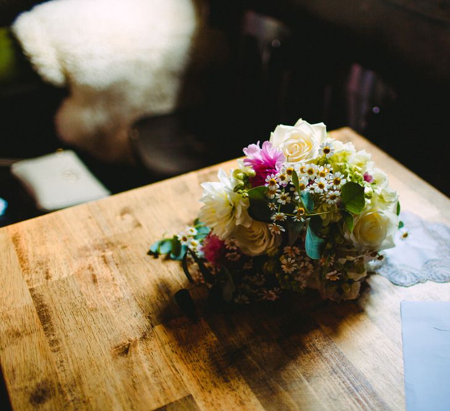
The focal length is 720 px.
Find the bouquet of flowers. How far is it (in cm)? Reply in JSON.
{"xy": [289, 220], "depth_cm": 80.4}
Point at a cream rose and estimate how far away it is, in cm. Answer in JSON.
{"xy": [299, 140], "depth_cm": 83.0}
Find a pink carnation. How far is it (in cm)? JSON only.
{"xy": [263, 161], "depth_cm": 81.6}
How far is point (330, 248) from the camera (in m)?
0.82
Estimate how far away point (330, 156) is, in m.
0.82
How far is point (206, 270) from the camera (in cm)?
86.4
